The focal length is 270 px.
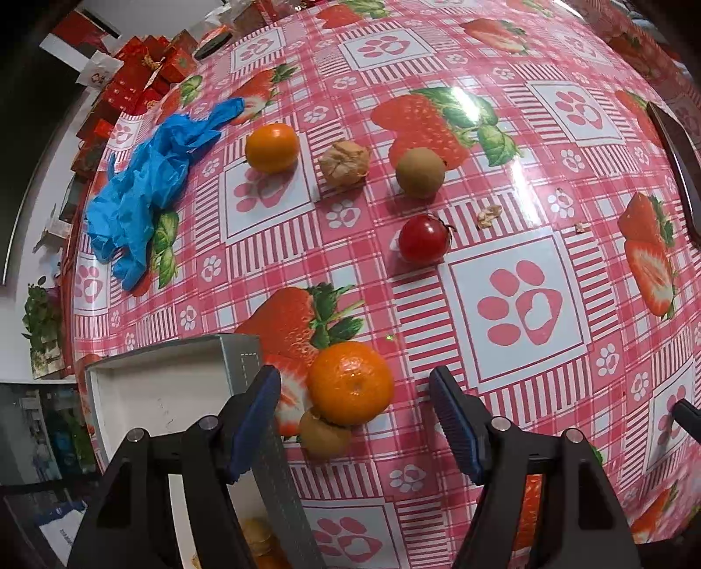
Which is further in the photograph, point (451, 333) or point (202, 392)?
point (202, 392)

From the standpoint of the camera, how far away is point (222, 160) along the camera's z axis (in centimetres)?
18.2

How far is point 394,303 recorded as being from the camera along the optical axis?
0.134 m

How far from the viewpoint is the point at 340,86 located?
0.164 m

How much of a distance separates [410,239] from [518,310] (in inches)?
2.58

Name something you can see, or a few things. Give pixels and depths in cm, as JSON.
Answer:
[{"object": "mandarin", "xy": [351, 383], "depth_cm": 10.4}, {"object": "brown round fruit", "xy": [421, 172], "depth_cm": 11.8}, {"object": "small brown fruit", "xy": [323, 438], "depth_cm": 11.1}, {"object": "walnut", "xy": [344, 163], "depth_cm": 12.7}, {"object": "cherry tomato", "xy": [424, 239], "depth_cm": 11.5}, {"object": "crumpled blue glove", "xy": [149, 175], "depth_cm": 16.6}]

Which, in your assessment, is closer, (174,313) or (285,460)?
(285,460)

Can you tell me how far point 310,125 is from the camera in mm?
165

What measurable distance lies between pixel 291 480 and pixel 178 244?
19.0 cm

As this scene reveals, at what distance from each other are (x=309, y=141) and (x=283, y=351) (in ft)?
0.458

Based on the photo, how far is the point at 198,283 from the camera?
169 millimetres

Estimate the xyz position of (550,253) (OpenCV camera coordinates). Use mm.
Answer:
(105, -25, 115)

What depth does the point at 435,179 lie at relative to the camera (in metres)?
0.121

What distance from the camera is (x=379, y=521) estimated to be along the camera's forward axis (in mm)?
118

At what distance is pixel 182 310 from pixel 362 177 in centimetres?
15.5

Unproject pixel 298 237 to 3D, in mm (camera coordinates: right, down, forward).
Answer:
(-32, -36, 153)

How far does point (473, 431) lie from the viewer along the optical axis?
0.067 m
